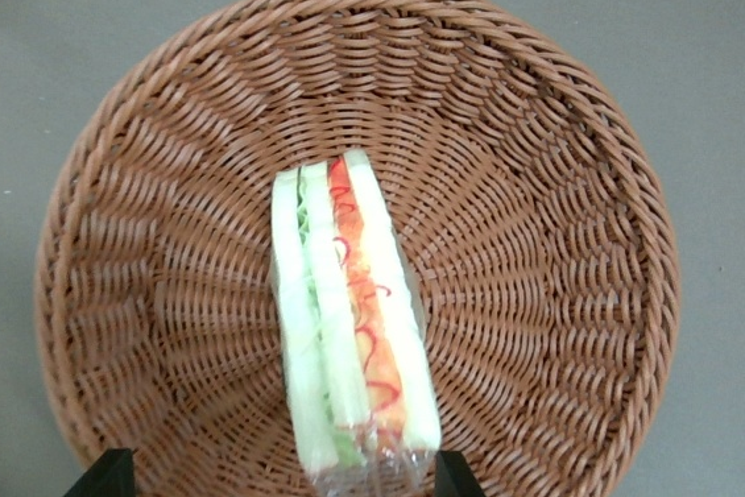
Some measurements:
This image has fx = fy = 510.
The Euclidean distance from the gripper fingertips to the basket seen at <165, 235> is 0.154 metres.
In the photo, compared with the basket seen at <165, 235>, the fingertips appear lower.
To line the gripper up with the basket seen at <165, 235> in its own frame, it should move 0.072 metres left and 0.065 metres up.
